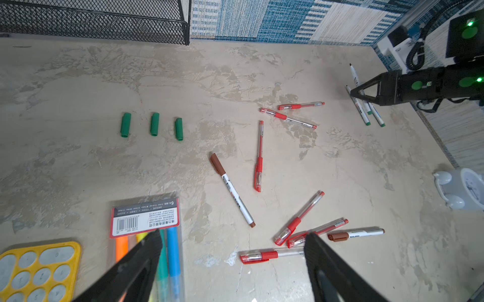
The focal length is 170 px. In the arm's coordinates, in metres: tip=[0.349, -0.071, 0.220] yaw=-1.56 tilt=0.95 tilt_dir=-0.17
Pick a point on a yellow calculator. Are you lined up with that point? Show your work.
Yellow calculator: at (37, 269)
Where the gripper would land if lowered vertically: (203, 237)
Error right in the picture ~ -0.196 m
Error up in the picture ~ -0.033 m
Picture right, in the arm's axes = (cos(yaw), sin(yaw)) = (cos(-1.56), sin(-1.56)) = (0.011, -1.000)
Picture up, in the arm's axes = (-sin(yaw), cos(yaw)) = (1.000, 0.011)
Move = error right * picture right + error up * picture up = -0.196 * (0.011, -1.000) + (-0.033) * (1.000, 0.011) = (-0.035, 0.196) m
New position = tip + move = (0.349, -0.071) + (-0.035, 0.196) = (0.314, 0.125) m
Length of the move = sqrt((-0.035)**2 + 0.196**2) = 0.199 m
Lined up (within 0.02 m)? 0.199 >= 0.02, so no
